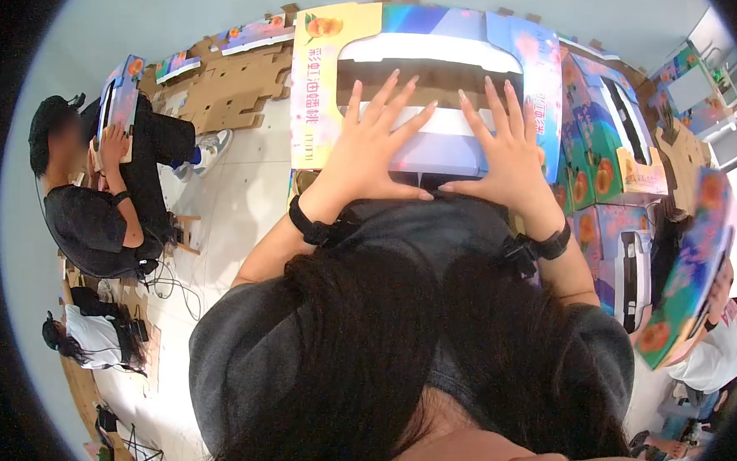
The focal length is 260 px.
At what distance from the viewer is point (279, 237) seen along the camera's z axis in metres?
0.323

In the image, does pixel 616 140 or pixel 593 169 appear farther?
pixel 593 169

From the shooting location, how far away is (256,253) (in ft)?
1.103

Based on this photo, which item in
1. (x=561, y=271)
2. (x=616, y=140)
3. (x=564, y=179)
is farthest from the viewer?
(x=564, y=179)

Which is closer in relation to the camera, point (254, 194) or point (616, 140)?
point (616, 140)

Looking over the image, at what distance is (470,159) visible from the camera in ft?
1.031

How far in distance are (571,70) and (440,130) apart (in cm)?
49.7

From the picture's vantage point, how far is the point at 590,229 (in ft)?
1.408

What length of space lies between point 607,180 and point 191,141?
4.963 ft

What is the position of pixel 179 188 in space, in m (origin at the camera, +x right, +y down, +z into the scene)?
(-1.040, -0.216, 1.098)

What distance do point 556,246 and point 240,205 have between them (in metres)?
1.126

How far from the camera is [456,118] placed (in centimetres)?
32.0

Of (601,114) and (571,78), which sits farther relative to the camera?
(571,78)

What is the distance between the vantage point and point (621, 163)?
308 millimetres

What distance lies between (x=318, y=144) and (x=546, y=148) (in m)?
0.325

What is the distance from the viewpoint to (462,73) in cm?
33.6

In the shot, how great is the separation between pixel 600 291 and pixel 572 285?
0.934 feet

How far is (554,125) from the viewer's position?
0.893ft

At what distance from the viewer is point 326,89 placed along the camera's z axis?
30.3 cm

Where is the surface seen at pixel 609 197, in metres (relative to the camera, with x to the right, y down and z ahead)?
(0.532, -0.068, 0.374)

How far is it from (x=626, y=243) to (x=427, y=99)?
0.714 m

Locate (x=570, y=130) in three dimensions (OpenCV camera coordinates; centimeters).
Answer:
(52.9, -26.4, 47.9)

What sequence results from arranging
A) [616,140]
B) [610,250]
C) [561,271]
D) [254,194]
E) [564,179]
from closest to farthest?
[561,271]
[616,140]
[610,250]
[564,179]
[254,194]
